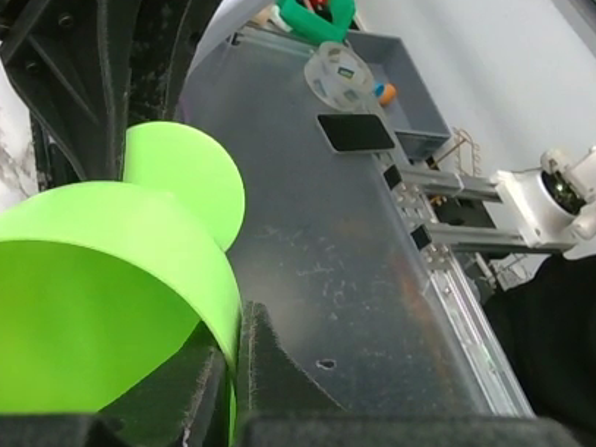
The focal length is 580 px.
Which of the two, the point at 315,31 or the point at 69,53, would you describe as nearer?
the point at 69,53

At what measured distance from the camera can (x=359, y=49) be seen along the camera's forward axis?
278.2 cm

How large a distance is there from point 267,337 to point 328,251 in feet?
2.04

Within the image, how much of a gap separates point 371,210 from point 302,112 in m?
0.18

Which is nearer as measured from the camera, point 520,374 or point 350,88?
point 350,88

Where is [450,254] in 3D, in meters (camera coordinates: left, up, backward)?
(-0.227, -0.047, -0.873)

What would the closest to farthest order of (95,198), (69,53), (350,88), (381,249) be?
(95,198), (69,53), (381,249), (350,88)

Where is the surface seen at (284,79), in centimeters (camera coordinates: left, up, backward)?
(2.2, 22.3, -90.2)

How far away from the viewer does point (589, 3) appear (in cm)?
220.1

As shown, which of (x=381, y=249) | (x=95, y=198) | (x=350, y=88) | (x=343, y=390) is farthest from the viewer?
(x=350, y=88)

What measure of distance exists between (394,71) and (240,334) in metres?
2.83

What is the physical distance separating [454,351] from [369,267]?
0.523 feet

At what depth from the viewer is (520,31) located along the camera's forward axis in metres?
2.38

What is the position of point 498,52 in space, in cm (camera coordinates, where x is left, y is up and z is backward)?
(-83.0, 71.0, -245.0)

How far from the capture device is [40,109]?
249mm

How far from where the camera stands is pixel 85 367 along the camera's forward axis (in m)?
0.17

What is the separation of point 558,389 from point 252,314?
98.1cm

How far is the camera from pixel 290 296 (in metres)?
0.65

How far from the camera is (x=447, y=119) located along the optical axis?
103.75 inches

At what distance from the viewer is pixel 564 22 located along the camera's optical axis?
7.394 ft

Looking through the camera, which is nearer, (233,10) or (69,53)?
(69,53)

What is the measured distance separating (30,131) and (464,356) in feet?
1.98

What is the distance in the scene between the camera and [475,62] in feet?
8.30
